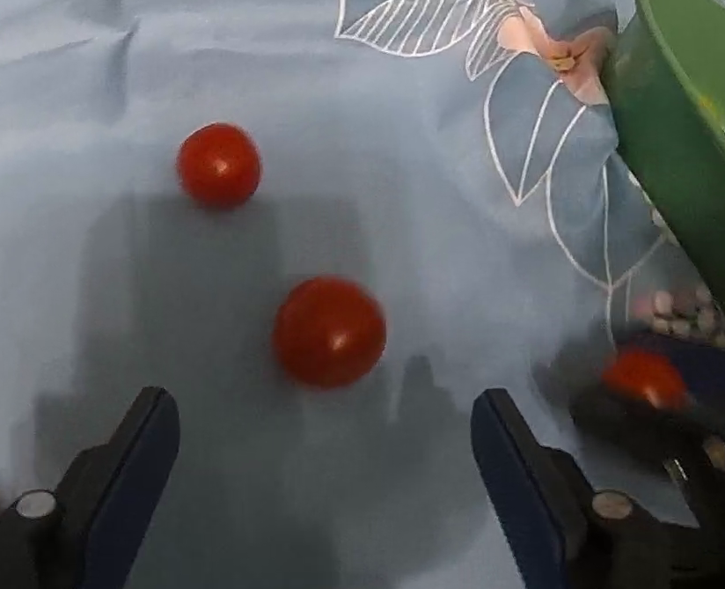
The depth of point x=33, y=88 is 15.0 centimeters.
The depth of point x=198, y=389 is 14.7 centimeters.
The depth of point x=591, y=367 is 18.2 centimeters.
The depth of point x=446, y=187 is 20.3 centimeters.
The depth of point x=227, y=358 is 15.4 centimeters.
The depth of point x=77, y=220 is 15.6 centimeters.
